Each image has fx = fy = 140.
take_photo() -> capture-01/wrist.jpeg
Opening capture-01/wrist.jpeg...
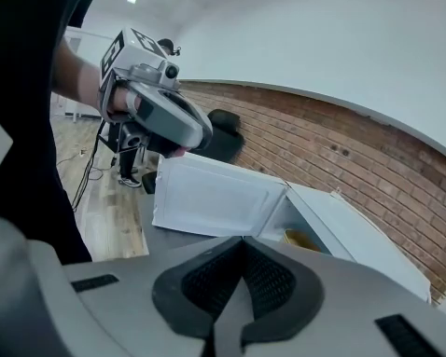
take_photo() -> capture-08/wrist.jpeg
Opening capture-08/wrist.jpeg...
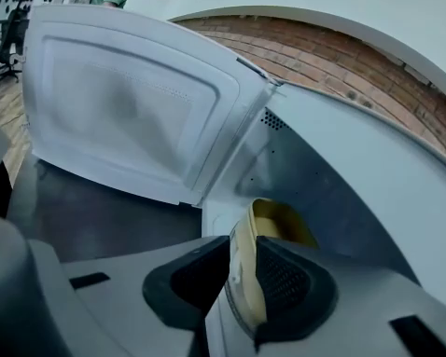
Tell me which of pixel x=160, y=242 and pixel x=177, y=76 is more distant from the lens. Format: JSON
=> {"estimate": "pixel x=160, y=242"}
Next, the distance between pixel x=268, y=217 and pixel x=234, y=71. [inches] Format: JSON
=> {"estimate_in": 9}
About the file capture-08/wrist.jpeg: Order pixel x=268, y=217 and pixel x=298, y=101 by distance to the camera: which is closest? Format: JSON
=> {"estimate": "pixel x=298, y=101"}
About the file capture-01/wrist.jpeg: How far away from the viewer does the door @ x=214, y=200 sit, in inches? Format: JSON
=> {"estimate_in": 16}
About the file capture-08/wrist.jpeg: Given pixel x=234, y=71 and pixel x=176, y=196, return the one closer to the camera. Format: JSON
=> {"estimate": "pixel x=234, y=71"}
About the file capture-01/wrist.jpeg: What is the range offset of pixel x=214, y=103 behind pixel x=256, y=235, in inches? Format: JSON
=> {"estimate_in": 40}
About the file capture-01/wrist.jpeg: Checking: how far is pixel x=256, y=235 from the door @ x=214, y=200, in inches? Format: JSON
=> {"estimate_in": 8}
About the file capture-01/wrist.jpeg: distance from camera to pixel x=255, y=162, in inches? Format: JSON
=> {"estimate_in": 42}
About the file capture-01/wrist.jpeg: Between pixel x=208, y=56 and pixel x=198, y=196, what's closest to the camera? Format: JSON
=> {"estimate": "pixel x=198, y=196"}
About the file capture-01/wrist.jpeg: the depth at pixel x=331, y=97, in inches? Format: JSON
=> {"estimate_in": 20}
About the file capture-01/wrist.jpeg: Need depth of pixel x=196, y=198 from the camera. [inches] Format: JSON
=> {"estimate_in": 15}
